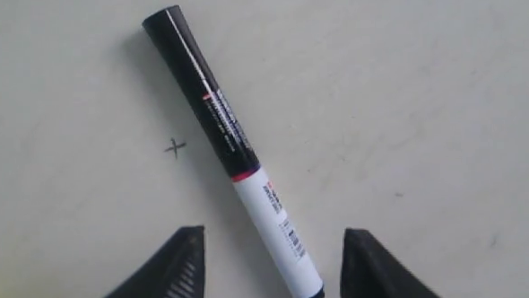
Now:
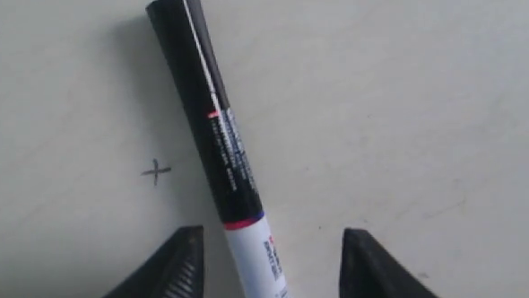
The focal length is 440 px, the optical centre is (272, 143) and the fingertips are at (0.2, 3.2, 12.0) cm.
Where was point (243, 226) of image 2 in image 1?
[245, 177]
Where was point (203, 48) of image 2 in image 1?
[189, 47]
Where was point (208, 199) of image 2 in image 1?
[216, 161]
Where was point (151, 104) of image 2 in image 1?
[160, 97]
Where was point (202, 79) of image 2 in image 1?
[193, 71]
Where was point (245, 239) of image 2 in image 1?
[248, 186]
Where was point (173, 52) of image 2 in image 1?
[168, 54]
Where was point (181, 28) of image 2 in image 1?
[170, 35]
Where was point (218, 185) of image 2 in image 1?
[221, 150]
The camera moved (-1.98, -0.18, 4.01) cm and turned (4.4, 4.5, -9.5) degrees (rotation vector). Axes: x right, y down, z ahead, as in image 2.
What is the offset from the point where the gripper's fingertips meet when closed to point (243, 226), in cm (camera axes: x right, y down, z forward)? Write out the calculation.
In image 1: (245, 177)
Lens distortion: small
Without the rotation = (245, 177) rotated by (-4.4, -4.5, 9.5) degrees = (202, 204)
Shift in x = 202 - 243 = -41 px
Pixels from centre = 202 - 272 = -70 px
Depth = (focal length * move right - pixels from centre * move ahead) / shift = (440 * (-1.98) - (-70) * 4.01) / (-41) = (-871.2 - (-280.7)) / (-41) = -590.5 / (-41) = 14.4 cm
Right of the camera = (x - centre x) * depth / focal length = (243 - 272) * 14.4 / 440 = -0.9 cm
Down from the camera = (y - centre y) * depth / focal length = (226 - 143) * 14.4 / 440 = 2.7 cm
From the fingertips = (right, down, depth) - fingertips = (-0.9, 2.7, 14.4) - (0.2, 3.2, 12.0) = (-1.1, -0.5, 2.4) cm
Between the fingers? no
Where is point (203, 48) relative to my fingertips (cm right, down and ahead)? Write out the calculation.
In image 1: (189, 47)
Lens distortion: small
Without the rotation = (189, 47) rotated by (-4.4, -4.5, 9.5) degrees = (169, 65)
Shift in x = 169 - 203 = -34 px
Pixels from centre = 169 - 272 = -103 px
Depth = (focal length * move right - pixels from centre * move ahead) / shift = (440 * (-1.98) - (-103) * 4.01) / (-34) = (-871.2 - (-413.03)) / (-34) = -458.17 / (-34) = 13.5 cm
Right of the camera = (x - centre x) * depth / focal length = (203 - 272) * 13.5 / 440 = -2.1 cm
Down from the camera = (y - centre y) * depth / focal length = (48 - 143) * 13.5 / 440 = -2.9 cm
From the fingertips = (right, down, depth) - fingertips = (-2.1, -2.9, 13.5) - (0.2, 3.2, 12.0) = (-2.3, -6.1, 1.5) cm
Between the fingers? no
